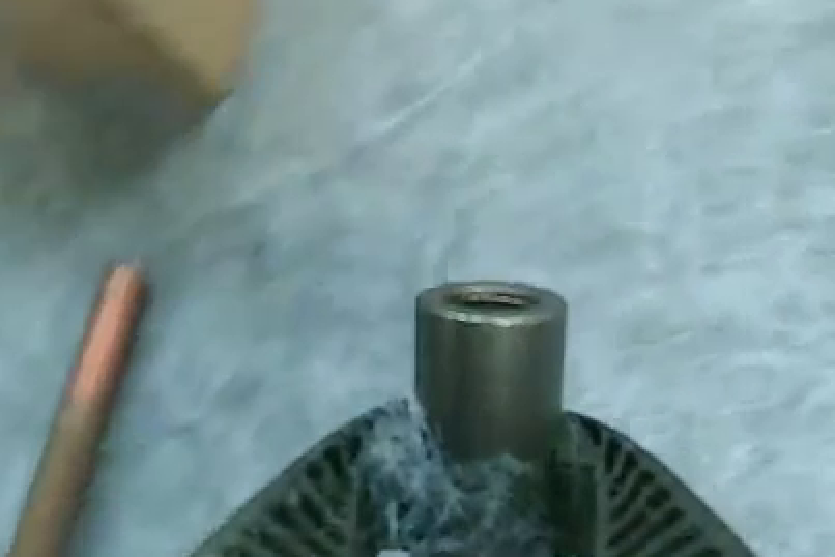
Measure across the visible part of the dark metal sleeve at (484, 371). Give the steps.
Real span ≈ 1.7 cm
Endpoints: (414, 368), (561, 375)
Span in the image = √((561 − 414)² + (375 − 368)²) = 147 px
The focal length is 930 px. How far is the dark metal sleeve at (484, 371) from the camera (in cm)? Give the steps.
Depth = focal length × real span / span in the image = 930 × 1.7 / 147 = 10.8 cm
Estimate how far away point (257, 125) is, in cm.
19.1
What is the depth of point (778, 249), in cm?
16.9
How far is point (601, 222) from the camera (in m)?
0.17
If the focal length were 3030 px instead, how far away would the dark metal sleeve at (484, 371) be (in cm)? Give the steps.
Depth = focal length × real span / span in the image = 3030 × 1.7 / 147 = 35.0 cm
